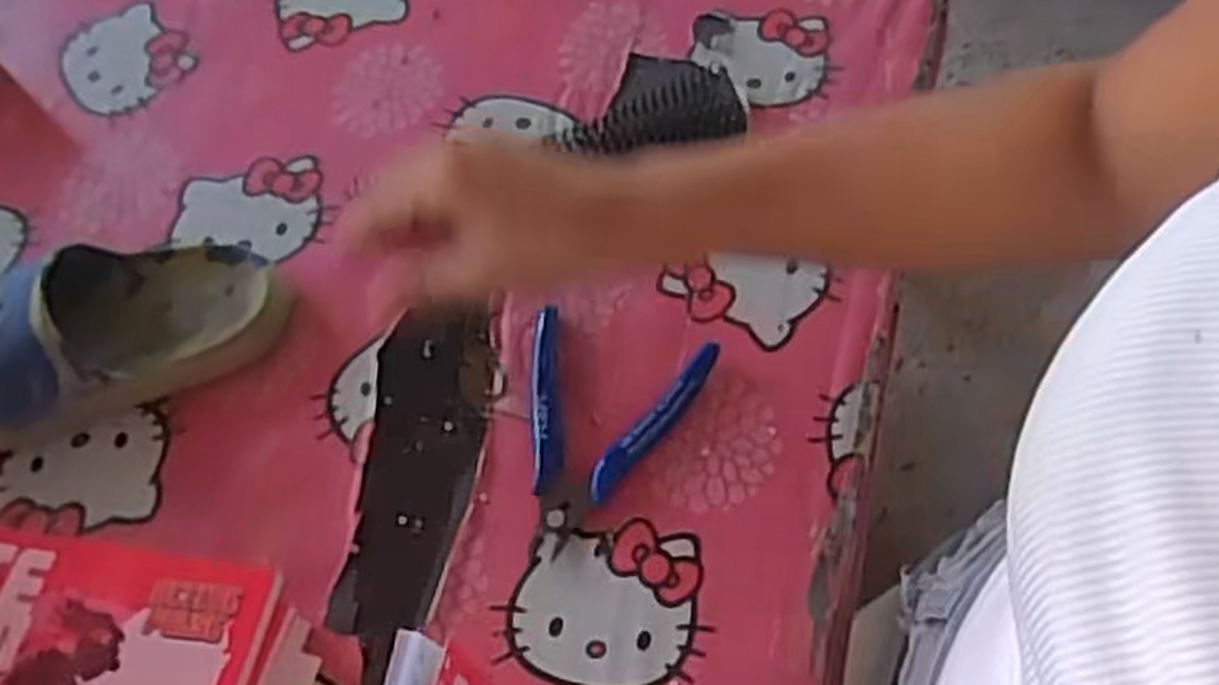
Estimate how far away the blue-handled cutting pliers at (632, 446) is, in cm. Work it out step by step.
Edges: (551, 305), (551, 547)
True size across the view ≈ 10.9 cm
Size in the image = 547 - 305 = 242 px
Focal length ≈ 1080 px
Depth = focal length × true size / size in the image = 1080 × 10.9 / 242 = 48.6 cm
